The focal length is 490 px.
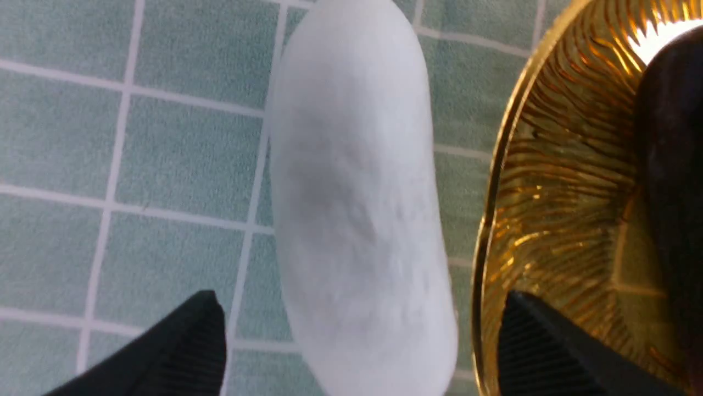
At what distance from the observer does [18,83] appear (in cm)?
17.2

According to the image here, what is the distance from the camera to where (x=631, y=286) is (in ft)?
0.660

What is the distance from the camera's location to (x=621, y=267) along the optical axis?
20.1 cm

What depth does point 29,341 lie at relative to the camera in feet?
0.573

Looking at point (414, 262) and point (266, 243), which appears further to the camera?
point (266, 243)

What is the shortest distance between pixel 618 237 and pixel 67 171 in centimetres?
20.9

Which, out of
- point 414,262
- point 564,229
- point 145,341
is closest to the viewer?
point 145,341

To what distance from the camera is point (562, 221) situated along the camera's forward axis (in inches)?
7.73

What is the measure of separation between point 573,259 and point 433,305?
8.6 cm

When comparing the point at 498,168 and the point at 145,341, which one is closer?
the point at 145,341

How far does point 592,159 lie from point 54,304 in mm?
207

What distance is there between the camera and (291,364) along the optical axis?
7.35 inches

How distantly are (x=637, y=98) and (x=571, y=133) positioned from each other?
30 millimetres

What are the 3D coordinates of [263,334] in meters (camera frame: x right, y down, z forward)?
(-0.033, 0.048, 0.185)

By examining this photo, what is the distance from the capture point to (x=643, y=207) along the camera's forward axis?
0.201 meters

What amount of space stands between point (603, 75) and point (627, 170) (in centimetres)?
4.0

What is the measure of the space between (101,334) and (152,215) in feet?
0.151

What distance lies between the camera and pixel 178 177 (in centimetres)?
18.0

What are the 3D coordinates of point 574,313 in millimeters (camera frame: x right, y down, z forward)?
(88, 44, 198)

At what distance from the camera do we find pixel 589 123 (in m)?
0.192

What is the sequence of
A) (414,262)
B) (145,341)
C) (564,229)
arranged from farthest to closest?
(564,229) > (414,262) > (145,341)

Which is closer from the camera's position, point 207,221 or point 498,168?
point 498,168

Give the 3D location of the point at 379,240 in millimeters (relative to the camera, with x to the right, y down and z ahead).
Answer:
(7, 10, 139)
